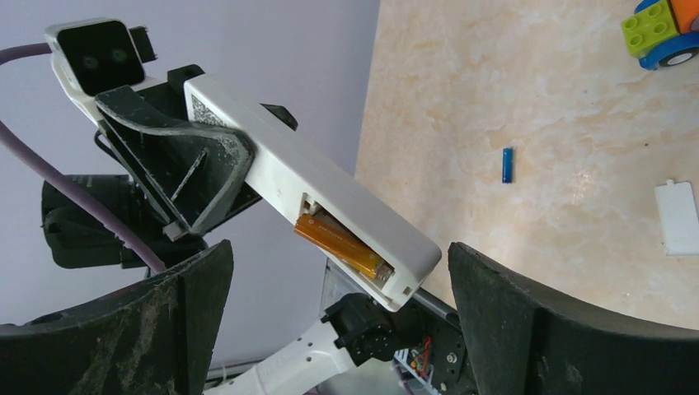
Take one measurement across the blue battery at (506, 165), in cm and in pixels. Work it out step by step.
Physical size: about 4.3 cm
Edges: (506, 183), (508, 147)
Size in the image = sqrt((508 - 506)^2 + (183 - 147)^2) = 36 px
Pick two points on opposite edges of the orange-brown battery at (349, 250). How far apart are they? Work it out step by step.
Physical size: about 4.3 cm
Edges: (298, 218), (379, 268)
Size in the image = sqrt((379 - 298)^2 + (268 - 218)^2) = 95 px
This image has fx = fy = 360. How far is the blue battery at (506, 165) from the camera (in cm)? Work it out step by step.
Distance = focal length * physical size / size in the image = 360 * 4.3 / 36 = 43.0 cm
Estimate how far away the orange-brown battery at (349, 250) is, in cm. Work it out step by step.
Distance = focal length * physical size / size in the image = 360 * 4.3 / 95 = 16.3 cm
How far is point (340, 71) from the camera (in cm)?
73.5
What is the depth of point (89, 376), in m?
0.065
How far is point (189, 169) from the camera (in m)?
0.190
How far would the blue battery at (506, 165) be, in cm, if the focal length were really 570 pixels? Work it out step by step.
Distance = focal length * physical size / size in the image = 570 * 4.3 / 36 = 68.1 cm
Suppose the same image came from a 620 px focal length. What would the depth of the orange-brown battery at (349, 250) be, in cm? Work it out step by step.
Distance = focal length * physical size / size in the image = 620 * 4.3 / 95 = 28.1 cm
